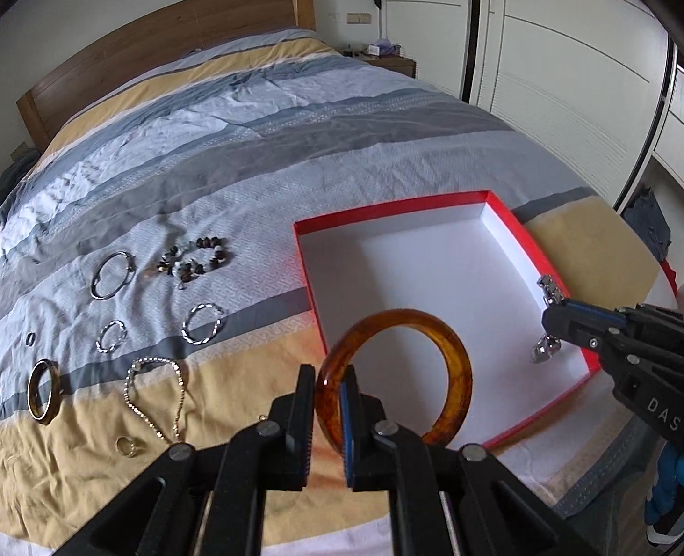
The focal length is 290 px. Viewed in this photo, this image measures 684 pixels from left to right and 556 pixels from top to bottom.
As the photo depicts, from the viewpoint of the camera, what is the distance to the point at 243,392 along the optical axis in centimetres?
18.8

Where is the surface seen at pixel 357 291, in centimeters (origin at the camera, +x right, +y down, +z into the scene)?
(1.3, 1.1, 24.0)

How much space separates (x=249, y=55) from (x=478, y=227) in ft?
4.268

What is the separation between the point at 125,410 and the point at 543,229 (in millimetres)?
468

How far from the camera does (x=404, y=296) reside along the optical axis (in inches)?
9.32

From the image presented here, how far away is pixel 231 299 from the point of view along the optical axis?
238mm

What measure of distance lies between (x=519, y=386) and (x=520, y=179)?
300 mm

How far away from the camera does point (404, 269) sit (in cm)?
25.3

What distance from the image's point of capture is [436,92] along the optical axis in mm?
592

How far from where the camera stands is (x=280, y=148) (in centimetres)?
39.0

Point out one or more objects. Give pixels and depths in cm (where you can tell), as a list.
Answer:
- amber bangle (395, 380)
- red box (512, 223): 24.2 cm
- silver chain (154, 394)
- striped bed (285, 136): 41.7 cm

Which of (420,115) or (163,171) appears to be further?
(420,115)

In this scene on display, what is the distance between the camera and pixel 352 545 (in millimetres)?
121

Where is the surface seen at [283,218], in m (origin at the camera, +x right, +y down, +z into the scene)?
(-0.060, -0.062, 0.292)

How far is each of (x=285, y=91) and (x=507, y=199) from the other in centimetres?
59.5

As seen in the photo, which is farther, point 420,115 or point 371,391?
point 420,115

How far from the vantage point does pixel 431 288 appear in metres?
0.242
